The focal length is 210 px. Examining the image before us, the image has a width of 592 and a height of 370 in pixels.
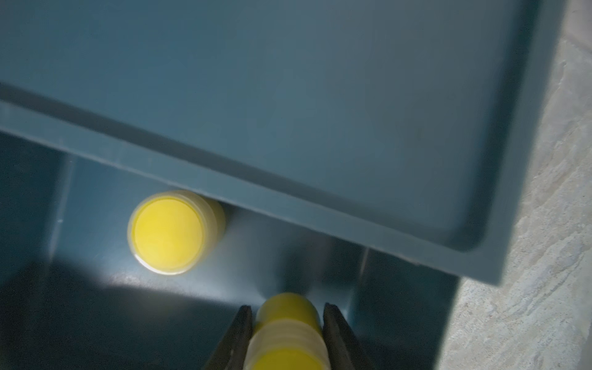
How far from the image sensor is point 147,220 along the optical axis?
87 mm

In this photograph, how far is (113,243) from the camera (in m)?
0.12

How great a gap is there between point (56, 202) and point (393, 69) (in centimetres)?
17.7

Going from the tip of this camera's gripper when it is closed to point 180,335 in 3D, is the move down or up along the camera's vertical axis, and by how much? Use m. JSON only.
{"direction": "down", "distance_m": 0.029}

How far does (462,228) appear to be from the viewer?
0.201ft

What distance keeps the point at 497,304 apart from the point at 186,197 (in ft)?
1.46

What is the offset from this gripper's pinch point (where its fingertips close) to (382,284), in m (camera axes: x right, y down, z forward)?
(0.050, -0.006, 0.015)

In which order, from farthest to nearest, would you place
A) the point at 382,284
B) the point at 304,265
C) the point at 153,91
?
the point at 304,265
the point at 382,284
the point at 153,91

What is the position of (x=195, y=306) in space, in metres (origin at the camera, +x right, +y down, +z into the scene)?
(-0.056, 0.063, 0.126)

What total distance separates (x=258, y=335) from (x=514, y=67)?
11.5 cm

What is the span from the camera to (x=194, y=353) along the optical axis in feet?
0.41

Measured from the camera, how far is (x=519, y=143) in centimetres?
6.1

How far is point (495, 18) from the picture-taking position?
0.206 feet

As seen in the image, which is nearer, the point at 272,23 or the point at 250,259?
the point at 272,23

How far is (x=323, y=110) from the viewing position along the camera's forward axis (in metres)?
0.06

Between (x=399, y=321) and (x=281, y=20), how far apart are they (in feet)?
0.39

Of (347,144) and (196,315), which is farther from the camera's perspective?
(196,315)

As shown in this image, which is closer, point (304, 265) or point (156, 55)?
point (156, 55)

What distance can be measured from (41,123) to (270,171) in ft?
0.18

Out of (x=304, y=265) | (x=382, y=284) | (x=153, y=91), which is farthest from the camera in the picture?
(x=304, y=265)

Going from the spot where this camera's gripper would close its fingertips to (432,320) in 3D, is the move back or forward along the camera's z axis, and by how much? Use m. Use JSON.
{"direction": "back", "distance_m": 0.018}

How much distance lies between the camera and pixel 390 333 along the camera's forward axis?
3.84 inches

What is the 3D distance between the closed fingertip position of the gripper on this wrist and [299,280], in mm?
36

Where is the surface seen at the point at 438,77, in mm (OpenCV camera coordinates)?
(45, -32, 62)

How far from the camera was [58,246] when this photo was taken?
0.393ft

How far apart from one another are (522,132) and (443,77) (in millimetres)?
27

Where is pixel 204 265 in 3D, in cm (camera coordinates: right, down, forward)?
(-5.1, 4.0, 12.6)
